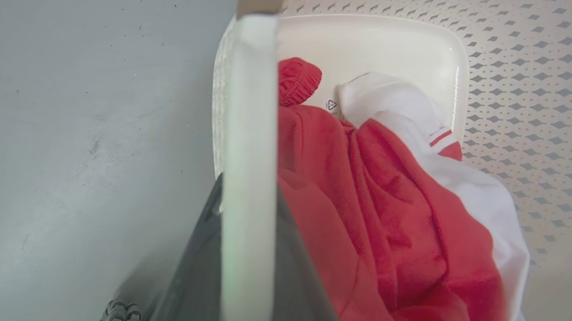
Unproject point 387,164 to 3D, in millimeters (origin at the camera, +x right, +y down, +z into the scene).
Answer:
(63, 2, 185)

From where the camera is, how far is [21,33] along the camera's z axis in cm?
31.3

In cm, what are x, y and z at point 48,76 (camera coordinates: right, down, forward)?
(-31.0, -11.1, 33.1)

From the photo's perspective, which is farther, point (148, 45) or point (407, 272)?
point (148, 45)

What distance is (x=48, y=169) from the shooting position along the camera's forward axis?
13.48 inches

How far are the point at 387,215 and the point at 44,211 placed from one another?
41.9cm

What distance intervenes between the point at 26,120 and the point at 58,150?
5.5cm

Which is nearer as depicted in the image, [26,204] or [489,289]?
[489,289]

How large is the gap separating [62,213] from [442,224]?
0.422m

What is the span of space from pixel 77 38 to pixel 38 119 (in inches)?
4.71

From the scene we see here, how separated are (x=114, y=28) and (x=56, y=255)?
312mm

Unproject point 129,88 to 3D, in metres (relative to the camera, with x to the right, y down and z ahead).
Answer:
(-0.213, -0.099, 0.364)

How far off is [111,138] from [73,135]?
50mm

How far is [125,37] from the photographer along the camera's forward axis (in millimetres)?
354

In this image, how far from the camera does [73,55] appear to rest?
33.7 centimetres

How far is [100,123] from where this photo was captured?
35.9 cm

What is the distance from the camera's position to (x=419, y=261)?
0.516 feet

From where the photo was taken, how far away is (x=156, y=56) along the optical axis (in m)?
0.366

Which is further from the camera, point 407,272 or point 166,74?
point 166,74

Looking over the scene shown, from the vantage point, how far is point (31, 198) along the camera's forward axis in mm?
337

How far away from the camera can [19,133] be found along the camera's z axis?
0.328 meters
